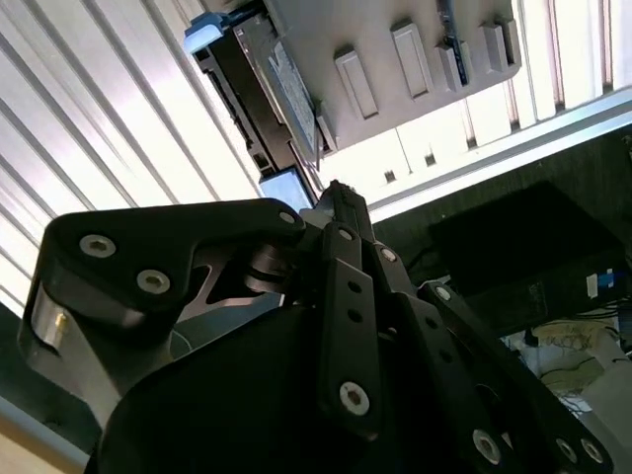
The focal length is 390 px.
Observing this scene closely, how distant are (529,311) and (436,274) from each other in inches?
15.84

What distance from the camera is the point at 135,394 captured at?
5.7 centimetres

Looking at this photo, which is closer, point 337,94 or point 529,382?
point 529,382

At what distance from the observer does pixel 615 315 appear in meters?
1.25

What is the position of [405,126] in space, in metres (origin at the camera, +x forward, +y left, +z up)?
(0.346, -0.080, 0.096)

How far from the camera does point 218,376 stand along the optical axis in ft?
0.21

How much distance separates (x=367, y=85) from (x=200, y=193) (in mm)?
184

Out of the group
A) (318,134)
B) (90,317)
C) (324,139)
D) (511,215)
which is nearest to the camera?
(90,317)

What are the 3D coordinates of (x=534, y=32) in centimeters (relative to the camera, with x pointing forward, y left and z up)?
(30.5, -17.4, 16.0)

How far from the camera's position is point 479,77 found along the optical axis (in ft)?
1.04

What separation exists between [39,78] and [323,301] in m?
0.35

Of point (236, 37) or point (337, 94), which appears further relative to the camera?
point (337, 94)

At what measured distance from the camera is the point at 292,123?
0.20 m

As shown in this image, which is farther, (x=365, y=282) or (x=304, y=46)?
(x=304, y=46)

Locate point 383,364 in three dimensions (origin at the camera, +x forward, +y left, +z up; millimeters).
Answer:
(84, -15, -28)

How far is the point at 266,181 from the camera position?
0.657 feet

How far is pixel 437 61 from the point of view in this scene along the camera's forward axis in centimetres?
30.5

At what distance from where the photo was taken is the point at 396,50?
30.1cm

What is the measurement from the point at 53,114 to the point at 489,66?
1.199 ft

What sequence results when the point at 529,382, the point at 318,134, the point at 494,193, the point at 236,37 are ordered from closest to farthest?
the point at 529,382 < the point at 236,37 < the point at 318,134 < the point at 494,193

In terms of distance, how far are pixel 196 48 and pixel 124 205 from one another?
0.27 meters

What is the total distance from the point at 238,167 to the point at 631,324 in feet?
4.70

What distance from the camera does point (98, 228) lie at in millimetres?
78
